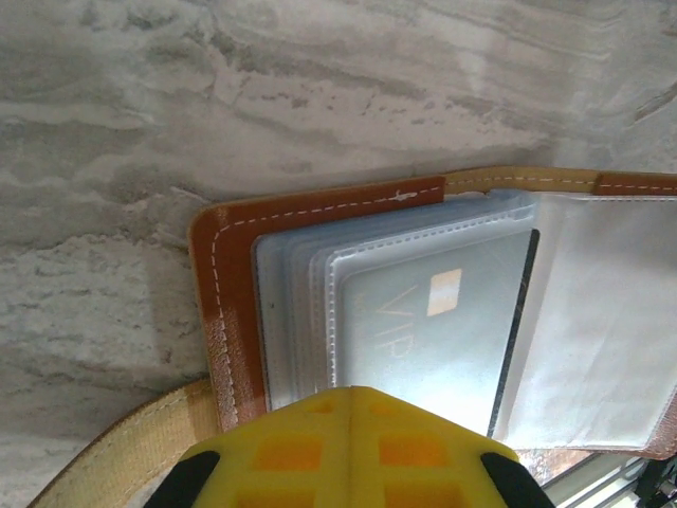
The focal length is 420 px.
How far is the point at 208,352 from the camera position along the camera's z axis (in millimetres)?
87

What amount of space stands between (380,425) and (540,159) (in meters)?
0.084

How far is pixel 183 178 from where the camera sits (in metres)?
0.075

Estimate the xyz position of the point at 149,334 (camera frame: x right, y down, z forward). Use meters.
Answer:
(-0.040, 0.016, 0.085)

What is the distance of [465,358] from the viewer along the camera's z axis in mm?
108

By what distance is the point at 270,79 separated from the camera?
0.074 metres

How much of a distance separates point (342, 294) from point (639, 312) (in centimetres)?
9.3

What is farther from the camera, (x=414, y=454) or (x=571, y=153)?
(x=571, y=153)

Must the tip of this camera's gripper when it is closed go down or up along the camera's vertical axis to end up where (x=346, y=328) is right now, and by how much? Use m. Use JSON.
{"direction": "up", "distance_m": 0.020}

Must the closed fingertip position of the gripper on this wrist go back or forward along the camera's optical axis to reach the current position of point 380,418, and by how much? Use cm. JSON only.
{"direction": "back", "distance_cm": 1.9}

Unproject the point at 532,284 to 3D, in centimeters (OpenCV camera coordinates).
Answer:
(5.0, 0.8, 10.9)

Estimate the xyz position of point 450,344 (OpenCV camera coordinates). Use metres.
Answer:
(0.027, 0.022, 0.103)

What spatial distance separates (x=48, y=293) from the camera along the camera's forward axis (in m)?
0.073

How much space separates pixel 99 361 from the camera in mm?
82

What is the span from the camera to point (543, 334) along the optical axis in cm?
12.0

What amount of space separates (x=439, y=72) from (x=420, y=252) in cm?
3.9

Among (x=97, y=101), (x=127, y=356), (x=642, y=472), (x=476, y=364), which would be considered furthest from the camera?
(x=642, y=472)

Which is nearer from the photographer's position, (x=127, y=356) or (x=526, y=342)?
(x=127, y=356)

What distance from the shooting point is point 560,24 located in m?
0.097

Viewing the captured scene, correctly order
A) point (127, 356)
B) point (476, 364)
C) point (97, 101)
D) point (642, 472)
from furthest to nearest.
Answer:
point (642, 472), point (476, 364), point (127, 356), point (97, 101)

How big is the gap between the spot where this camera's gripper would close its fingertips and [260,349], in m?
0.024

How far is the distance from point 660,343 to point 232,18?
0.143 metres

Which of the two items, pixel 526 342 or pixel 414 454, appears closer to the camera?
pixel 414 454

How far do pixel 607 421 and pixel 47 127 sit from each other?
6.80 inches

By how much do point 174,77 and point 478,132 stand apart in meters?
0.069

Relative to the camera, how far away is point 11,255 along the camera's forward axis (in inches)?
2.67

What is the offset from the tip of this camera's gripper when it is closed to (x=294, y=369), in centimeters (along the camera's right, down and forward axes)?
(-1.2, -0.9, 0.0)
